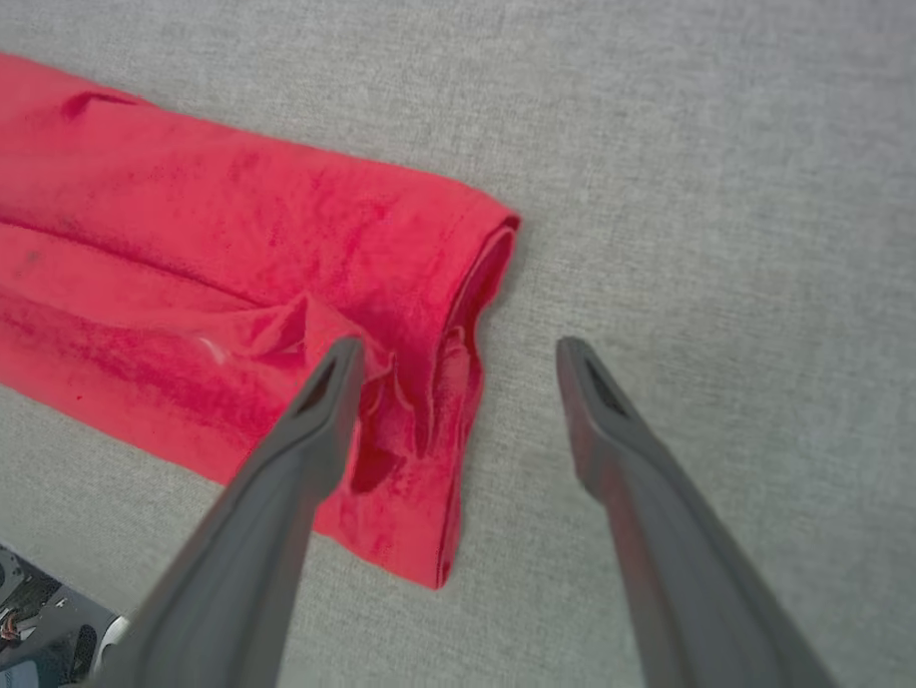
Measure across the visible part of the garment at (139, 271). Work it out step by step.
Real size ≈ 12.5 cm
Opposite edges: (95, 428), (184, 115)
Size in the image = √((184 − 95)² + (428 − 115)²) = 325 px
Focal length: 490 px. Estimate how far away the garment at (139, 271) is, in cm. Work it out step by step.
Depth = focal length × real size / size in the image = 490 × 12.5 / 325 = 18.8 cm
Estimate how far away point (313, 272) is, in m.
0.16
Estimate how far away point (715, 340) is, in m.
0.14
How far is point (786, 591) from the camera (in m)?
0.13
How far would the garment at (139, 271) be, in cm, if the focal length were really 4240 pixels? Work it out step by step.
Depth = focal length × real size / size in the image = 4240 × 12.5 / 325 = 163.1 cm
